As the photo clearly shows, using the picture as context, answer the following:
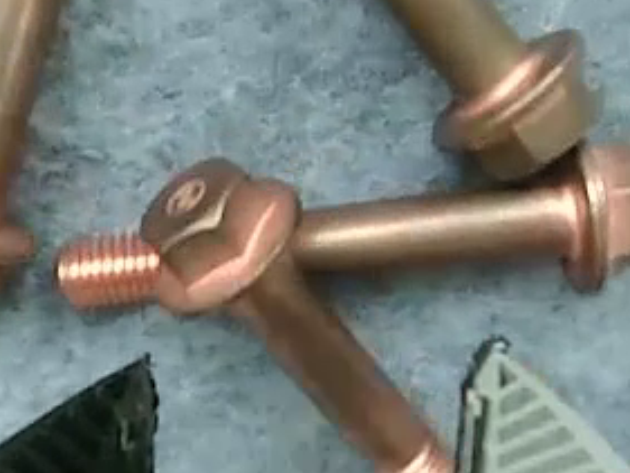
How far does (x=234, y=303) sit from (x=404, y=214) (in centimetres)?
2.5

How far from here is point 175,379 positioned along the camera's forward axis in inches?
5.56

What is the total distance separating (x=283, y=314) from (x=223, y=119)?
0.03 metres

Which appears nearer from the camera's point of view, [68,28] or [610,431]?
[68,28]

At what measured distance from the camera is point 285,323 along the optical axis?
122 mm

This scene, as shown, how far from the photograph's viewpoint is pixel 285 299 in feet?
0.39

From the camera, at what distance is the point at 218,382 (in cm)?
14.2

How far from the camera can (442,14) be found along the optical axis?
0.396 feet

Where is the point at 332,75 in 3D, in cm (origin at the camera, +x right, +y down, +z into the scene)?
(0.2, -2.1, 13.2)

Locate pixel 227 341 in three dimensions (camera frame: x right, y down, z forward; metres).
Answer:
(-0.012, 0.015, 0.140)

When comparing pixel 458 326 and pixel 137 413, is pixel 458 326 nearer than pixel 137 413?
No

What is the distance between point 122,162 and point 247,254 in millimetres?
29

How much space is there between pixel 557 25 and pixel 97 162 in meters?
0.06

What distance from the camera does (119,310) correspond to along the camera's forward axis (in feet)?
0.45

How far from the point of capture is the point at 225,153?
0.13 m

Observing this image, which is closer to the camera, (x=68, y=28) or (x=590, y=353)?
(x=68, y=28)

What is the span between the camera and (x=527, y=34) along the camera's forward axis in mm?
133

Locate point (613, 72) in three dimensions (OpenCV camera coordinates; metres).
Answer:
(0.038, -0.021, 0.135)

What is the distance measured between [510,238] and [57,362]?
6.3 centimetres

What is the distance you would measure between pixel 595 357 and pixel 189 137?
6.5cm

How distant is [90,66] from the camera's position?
0.13 metres
